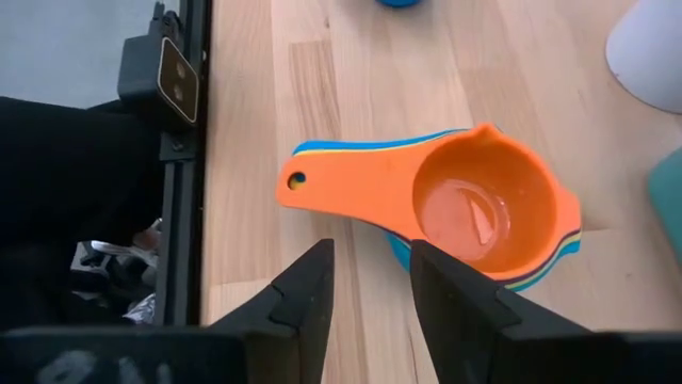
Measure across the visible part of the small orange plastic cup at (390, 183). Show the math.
Actual span ≈ 14.3 cm
Edge pixels: (287, 162), (580, 222)
Span in pixels = sqrt((580 - 287)^2 + (222 - 162)^2) = 299 px
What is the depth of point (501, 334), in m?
0.056
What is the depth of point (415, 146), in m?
0.170
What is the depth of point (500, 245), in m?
0.182
